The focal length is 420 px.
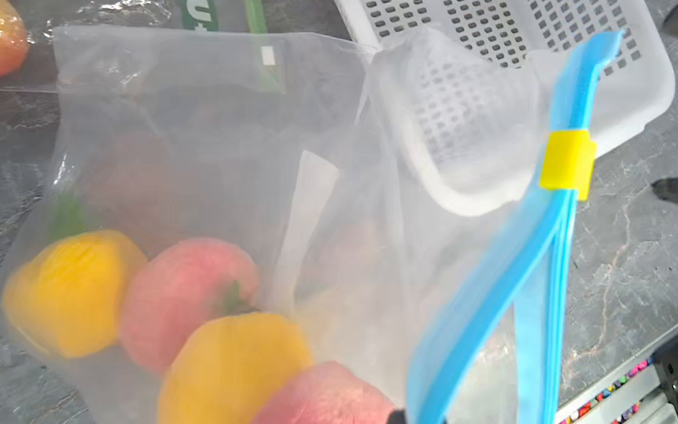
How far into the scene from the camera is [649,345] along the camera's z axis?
16.12 inches

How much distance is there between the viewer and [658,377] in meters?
0.41

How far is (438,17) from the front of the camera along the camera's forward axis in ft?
1.33

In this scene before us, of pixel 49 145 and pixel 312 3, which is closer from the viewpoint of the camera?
pixel 49 145

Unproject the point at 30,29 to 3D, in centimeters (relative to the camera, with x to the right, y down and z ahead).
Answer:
(-22.2, -12.6, 34.4)

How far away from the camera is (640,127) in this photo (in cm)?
31.2

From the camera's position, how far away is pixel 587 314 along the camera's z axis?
40.0cm

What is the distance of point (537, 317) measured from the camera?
0.10 metres

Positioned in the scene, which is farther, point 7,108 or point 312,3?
point 312,3

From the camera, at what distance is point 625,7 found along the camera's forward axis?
0.34m

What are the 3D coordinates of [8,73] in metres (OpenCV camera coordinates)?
(-0.219, -0.089, 0.320)

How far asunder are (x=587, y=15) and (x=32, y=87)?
1.537 feet

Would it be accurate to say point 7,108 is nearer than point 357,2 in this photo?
No

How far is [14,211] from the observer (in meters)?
0.33

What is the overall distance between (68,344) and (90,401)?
0.06m

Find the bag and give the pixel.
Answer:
(221,137)

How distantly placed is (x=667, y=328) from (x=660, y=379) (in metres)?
0.05

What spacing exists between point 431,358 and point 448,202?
0.672 ft
